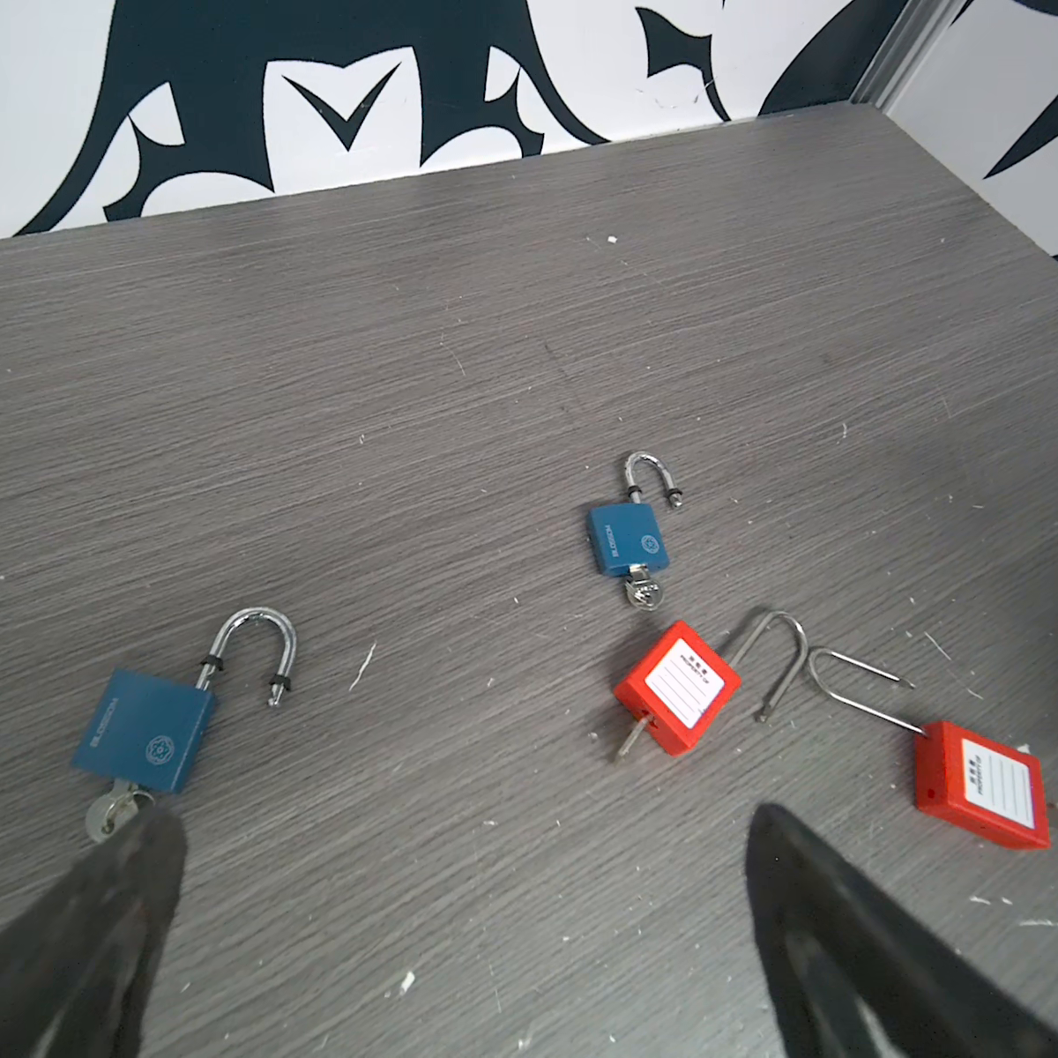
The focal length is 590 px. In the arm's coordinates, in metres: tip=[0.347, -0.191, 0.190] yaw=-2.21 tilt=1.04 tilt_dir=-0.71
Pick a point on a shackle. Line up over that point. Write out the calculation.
Shackle: pixel (249, 614)
Spot straight below the gripper: (403, 887)
Gap right in the picture ≈ -0.077 m
Gap up in the picture ≈ 0.106 m
Picture right, in the arm's axes = (cos(yaw), sin(yaw)) = (cos(-2.21), sin(-2.21)) = (-0.597, -0.803)
Picture up, in the arm's axes = (-sin(yaw), cos(yaw)) = (0.803, -0.597)
Move = gap right × picture right + gap up × picture up = -0.077 × (-0.597, -0.803) + 0.106 × (0.803, -0.597) = (0.131, -0.001) m
New position = tip + move = (0.347, -0.191) + (0.131, -0.001) = (0.478, -0.192) m
Distance to move = √(0.131² + (-0.001)²) = 0.131 m
Lined up already (within 0.02 m)? 0.131 ≥ 0.02, so no
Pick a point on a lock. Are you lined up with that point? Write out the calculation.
Lock: pixel (630, 553)
Spot straight below the gripper: (403, 887)
Gap right in the picture ≈ 0.116 m
Gap up in the picture ≈ 0.142 m
Picture right, in the arm's axes = (cos(yaw), sin(yaw)) = (cos(-2.21), sin(-2.21)) = (-0.597, -0.803)
Picture up, in the arm's axes = (-sin(yaw), cos(yaw)) = (0.803, -0.597)
Move = gap right × picture right + gap up × picture up = 0.116 × (-0.597, -0.803) + 0.142 × (0.803, -0.597) = (0.045, -0.178) m
New position = tip + move = (0.347, -0.191) + (0.045, -0.178) = (0.392, -0.369) m
Distance to move = √(0.045² + (-0.178)²) = 0.184 m
Lined up (within 0.02 m)? 0.184 ≥ 0.02, so no
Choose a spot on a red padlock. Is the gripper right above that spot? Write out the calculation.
Red padlock: pixel (977, 780)
Spot straight below the gripper: (403, 887)
Gap right in the picture ≈ 0.263 m
Gap up in the picture ≈ 0.036 m
Picture right, in the arm's axes = (cos(yaw), sin(yaw)) = (cos(-2.21), sin(-2.21)) = (-0.597, -0.803)
Picture up, in the arm's axes = (-sin(yaw), cos(yaw)) = (0.803, -0.597)
Move = gap right × picture right + gap up × picture up = 0.263 × (-0.597, -0.803) + 0.036 × (0.803, -0.597) = (-0.128, -0.233) m
New position = tip + move = (0.347, -0.191) + (-0.128, -0.233) = (0.219, -0.424) m
Distance to move = √((-0.128)² + (-0.233)²) = 0.266 m
Lined up (within 0.02 m)? 0.266 ≥ 0.02, so no
